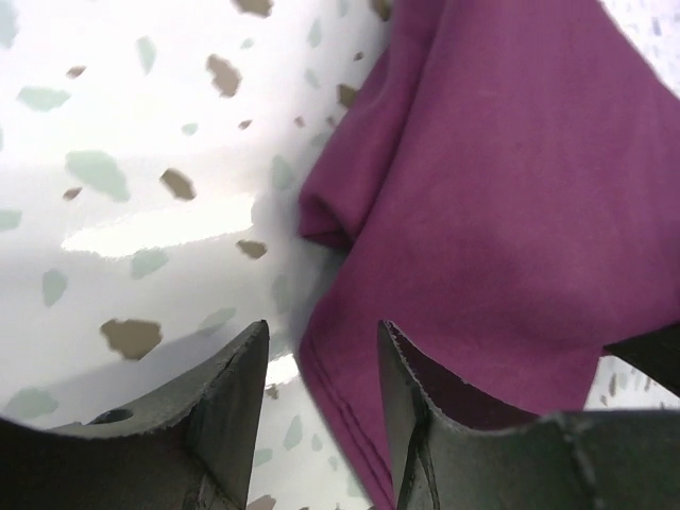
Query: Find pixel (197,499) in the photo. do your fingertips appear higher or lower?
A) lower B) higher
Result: B
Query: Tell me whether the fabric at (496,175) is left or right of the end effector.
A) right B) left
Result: A
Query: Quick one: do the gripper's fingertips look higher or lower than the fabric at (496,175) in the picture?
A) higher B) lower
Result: B
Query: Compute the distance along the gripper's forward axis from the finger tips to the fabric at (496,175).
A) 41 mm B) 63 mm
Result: B
